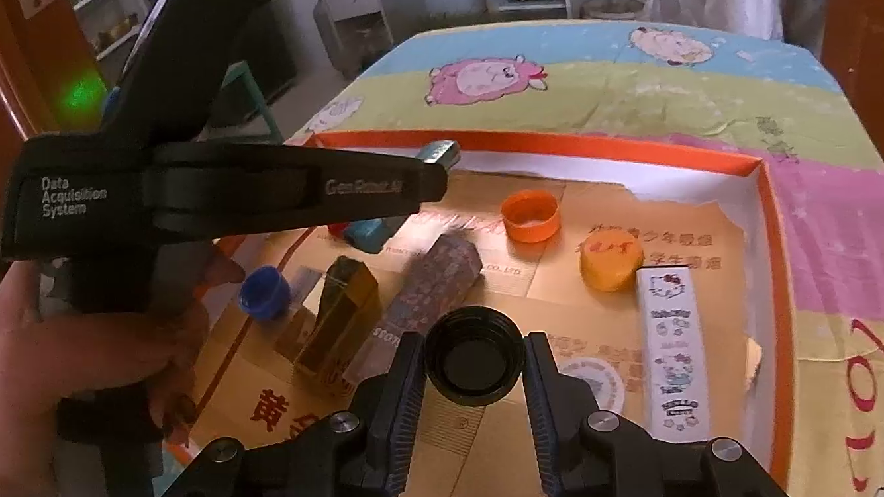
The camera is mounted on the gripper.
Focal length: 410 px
Would the black bottle cap at x=475, y=351 need a longer hook than the orange cap at x=530, y=213 to pull it in to the camera?
no

In a re-render with exponential distance fog, which would show stronger contrast, the black bottle cap at x=475, y=351 or the orange cap at x=530, y=213?
the black bottle cap

